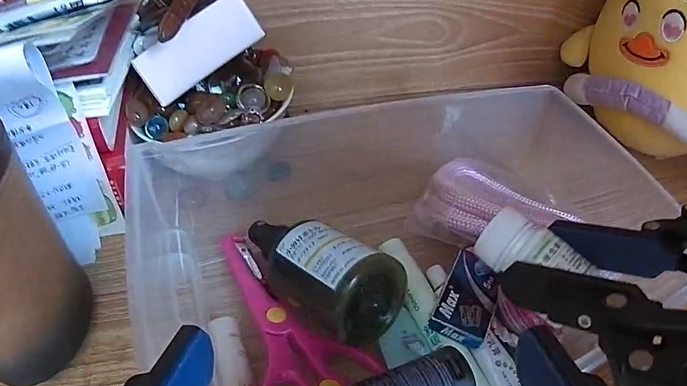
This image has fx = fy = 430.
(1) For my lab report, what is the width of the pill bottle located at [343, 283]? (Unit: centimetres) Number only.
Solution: 3.6
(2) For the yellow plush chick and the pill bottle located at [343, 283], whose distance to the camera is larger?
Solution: yellow plush chick
